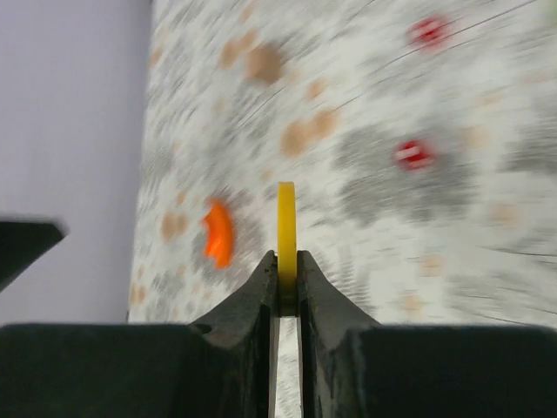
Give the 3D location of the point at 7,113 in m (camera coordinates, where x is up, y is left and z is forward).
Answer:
(0.152, 0.432, 0.611)

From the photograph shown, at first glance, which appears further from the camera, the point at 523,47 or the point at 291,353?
the point at 291,353

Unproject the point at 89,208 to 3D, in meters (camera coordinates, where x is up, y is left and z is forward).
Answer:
(0.001, 0.349, 0.703)

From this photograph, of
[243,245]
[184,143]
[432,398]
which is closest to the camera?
[432,398]

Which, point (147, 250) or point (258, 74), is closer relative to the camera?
point (258, 74)

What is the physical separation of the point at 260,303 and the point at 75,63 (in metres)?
0.74

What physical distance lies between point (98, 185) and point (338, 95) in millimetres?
534

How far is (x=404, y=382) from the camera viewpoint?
30 millimetres

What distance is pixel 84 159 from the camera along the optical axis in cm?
69.2

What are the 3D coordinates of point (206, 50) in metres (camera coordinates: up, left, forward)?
(0.221, 0.100, 0.531)

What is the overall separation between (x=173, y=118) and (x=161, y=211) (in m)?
0.14

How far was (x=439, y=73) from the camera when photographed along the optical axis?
11.10 inches

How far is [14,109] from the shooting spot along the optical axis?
616 millimetres

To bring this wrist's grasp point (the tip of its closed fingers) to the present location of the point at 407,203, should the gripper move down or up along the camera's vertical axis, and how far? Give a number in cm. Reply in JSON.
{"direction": "up", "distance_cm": 2.4}

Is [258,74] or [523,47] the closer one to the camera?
[523,47]

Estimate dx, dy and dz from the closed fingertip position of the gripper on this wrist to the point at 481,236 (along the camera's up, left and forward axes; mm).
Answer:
(1, -135, 103)

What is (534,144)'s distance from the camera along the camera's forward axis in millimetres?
232

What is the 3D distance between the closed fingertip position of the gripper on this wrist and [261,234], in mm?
270

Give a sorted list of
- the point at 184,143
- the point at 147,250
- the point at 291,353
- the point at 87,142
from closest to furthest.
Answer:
1. the point at 291,353
2. the point at 184,143
3. the point at 147,250
4. the point at 87,142

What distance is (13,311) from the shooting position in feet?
2.07

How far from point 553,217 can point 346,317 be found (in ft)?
0.69

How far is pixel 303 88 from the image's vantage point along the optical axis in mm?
387

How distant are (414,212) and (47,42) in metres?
0.67

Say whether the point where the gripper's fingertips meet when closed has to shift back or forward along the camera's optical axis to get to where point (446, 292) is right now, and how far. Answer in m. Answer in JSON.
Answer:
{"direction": "forward", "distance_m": 0.118}

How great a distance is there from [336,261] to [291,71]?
20.7 cm

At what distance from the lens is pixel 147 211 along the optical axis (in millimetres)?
631

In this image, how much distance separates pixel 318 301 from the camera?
92 mm
